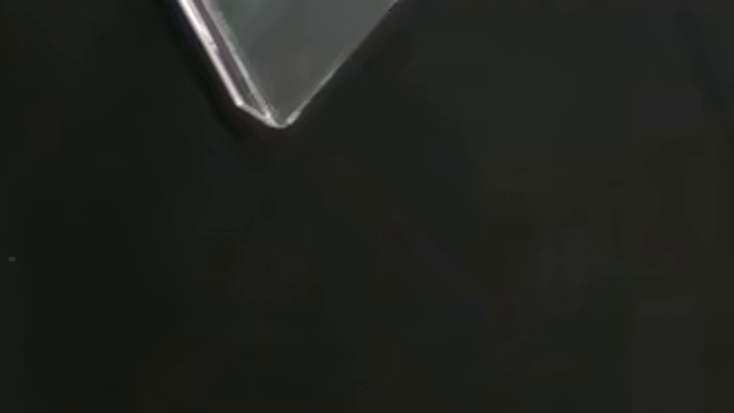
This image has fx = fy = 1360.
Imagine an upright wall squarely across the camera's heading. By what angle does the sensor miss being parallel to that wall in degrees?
40 degrees
